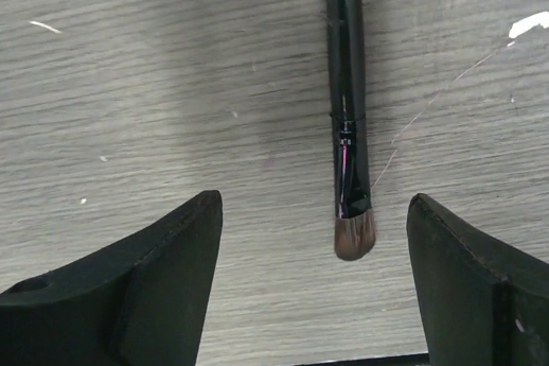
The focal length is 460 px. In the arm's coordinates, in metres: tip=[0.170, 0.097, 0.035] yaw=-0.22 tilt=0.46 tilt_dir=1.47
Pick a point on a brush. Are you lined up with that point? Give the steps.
Brush: at (355, 226)
Spot straight below the gripper: (317, 165)
Error right in the picture ≈ 0.015 m
Error up in the picture ≈ -0.025 m
Picture right, in the arm's axes = (cos(yaw), sin(yaw)) = (cos(-0.22), sin(-0.22)) = (0.976, -0.218)
Picture up, in the arm's axes = (-sin(yaw), cos(yaw)) = (0.218, 0.976)
Move = error right * picture right + error up * picture up = 0.015 * (0.976, -0.218) + (-0.025) * (0.218, 0.976) = (0.009, -0.028) m
Goal = tip + move = (0.170, 0.097) + (0.009, -0.028) = (0.179, 0.069) m
Length of the move = sqrt(0.009^2 + (-0.028)^2) = 0.029 m
Lined up (within 0.02 m)? 0.029 >= 0.02, so no
